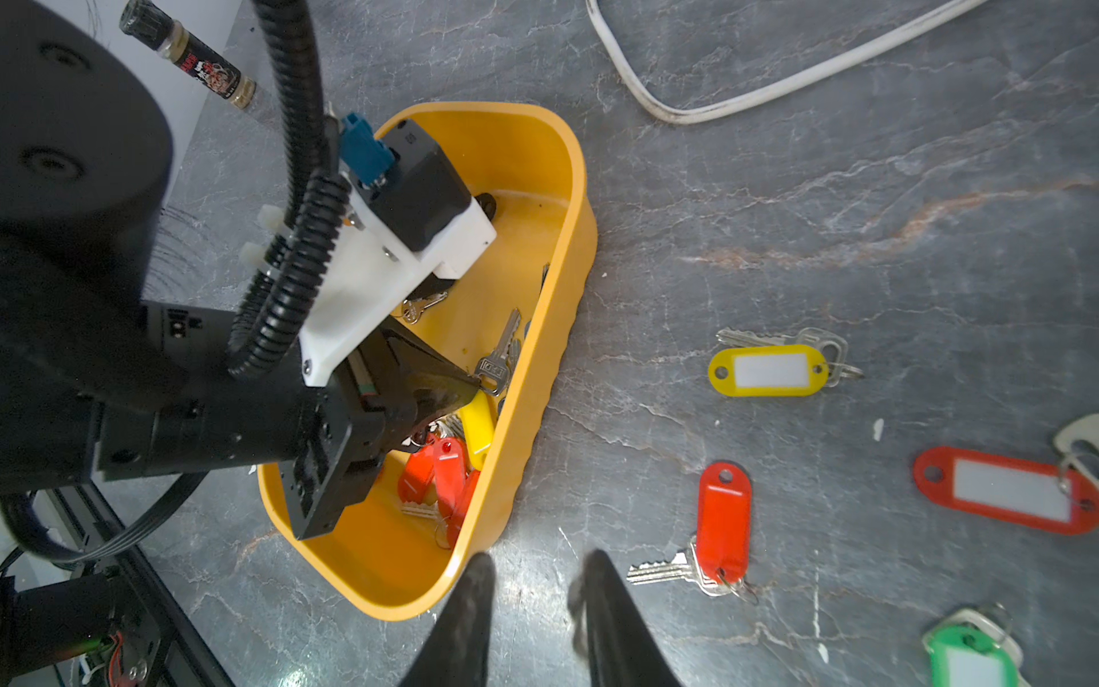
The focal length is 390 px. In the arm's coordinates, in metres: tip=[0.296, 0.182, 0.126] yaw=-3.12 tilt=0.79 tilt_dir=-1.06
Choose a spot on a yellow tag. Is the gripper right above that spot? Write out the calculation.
Yellow tag: pixel (768, 368)
Where the gripper would land: (639, 495)
Gap right in the picture ≈ 0.063 m
Gap up in the picture ≈ 0.058 m
Picture right, in the arm's axes = (cos(yaw), sin(yaw)) = (cos(-3.12), sin(-3.12)) = (-1.000, -0.022)
Picture up, in the arm's axes = (-sin(yaw), cos(yaw)) = (0.022, -1.000)
Move = gap right × picture right + gap up × picture up = 0.063 × (-1.000, -0.022) + 0.058 × (0.022, -1.000) = (-0.062, -0.059) m
New position = tip + move = (0.296, 0.182) + (-0.062, -0.059) = (0.234, 0.123) m
Distance to move = √((-0.062)² + (-0.059)²) = 0.086 m
Lined up (within 0.02 m)? 0.086 ≥ 0.02, so no
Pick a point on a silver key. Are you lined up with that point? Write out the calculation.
Silver key: pixel (493, 371)
Where the gripper would land: (639, 495)
Gap right in the picture ≈ -0.088 m
Gap up in the picture ≈ 0.064 m
Picture right, in the arm's axes = (cos(yaw), sin(yaw)) = (cos(-3.12), sin(-3.12)) = (-1.000, -0.022)
Picture up, in the arm's axes = (-sin(yaw), cos(yaw)) = (0.022, -1.000)
Move = gap right × picture right + gap up × picture up = -0.088 × (-1.000, -0.022) + 0.064 × (0.022, -1.000) = (0.089, -0.062) m
New position = tip + move = (0.296, 0.182) + (0.089, -0.062) = (0.385, 0.120) m
Distance to move = √(0.089² + (-0.062)²) = 0.108 m
Lined up (within 0.02 m)? 0.108 ≥ 0.02, so no
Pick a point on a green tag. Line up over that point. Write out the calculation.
Green tag: pixel (966, 658)
Where the gripper would land: (639, 495)
Gap right in the picture ≈ 0.115 m
Gap up in the picture ≈ -0.043 m
Picture right, in the arm's axes = (cos(yaw), sin(yaw)) = (cos(-3.12), sin(-3.12)) = (-1.000, -0.022)
Picture up, in the arm's axes = (-sin(yaw), cos(yaw)) = (0.022, -1.000)
Move = gap right × picture right + gap up × picture up = 0.115 × (-1.000, -0.022) + (-0.043) × (0.022, -1.000) = (-0.116, 0.040) m
New position = tip + move = (0.296, 0.182) + (-0.116, 0.040) = (0.180, 0.222) m
Distance to move = √((-0.116)² + 0.040²) = 0.123 m
Lined up before the move (within 0.02 m)? 0.123 ≥ 0.02, so no
